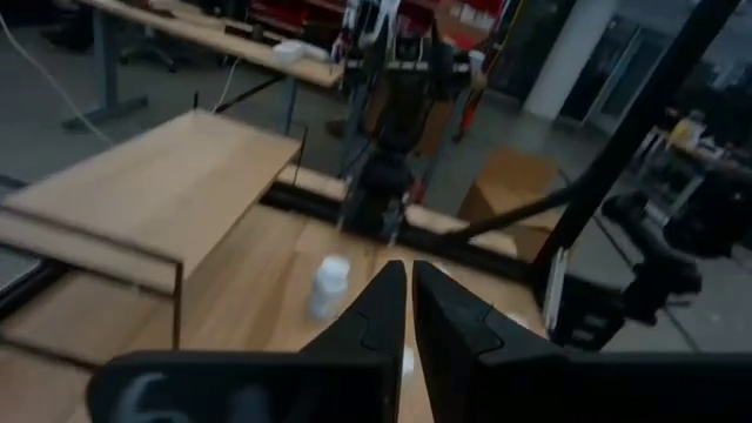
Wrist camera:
Query: Estimate the white bottle's real width, not how big it looks in the image.
(1) 22 millimeters
(2) 47 millimeters
Result: 2
Query: How long would the white bottle be if I held it up to a ruler?
(1) 94 millimeters
(2) 46 millimeters
Result: 1
Query: The white bottle and the shelf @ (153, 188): which one is nearer to the camera?
(1) the shelf
(2) the white bottle
Result: 1
